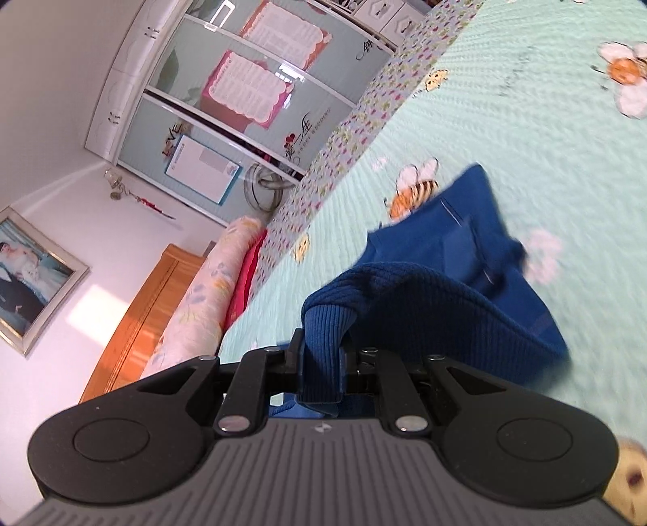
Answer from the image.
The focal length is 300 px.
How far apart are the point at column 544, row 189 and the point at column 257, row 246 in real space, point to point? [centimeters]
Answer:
148.5 centimeters
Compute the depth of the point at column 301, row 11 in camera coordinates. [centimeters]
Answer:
166.3 centimeters
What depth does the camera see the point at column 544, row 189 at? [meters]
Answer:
0.224 meters
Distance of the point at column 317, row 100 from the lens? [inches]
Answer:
81.3 inches
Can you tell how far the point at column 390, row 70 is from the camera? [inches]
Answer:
41.3 inches
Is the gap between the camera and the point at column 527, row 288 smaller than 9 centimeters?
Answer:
no
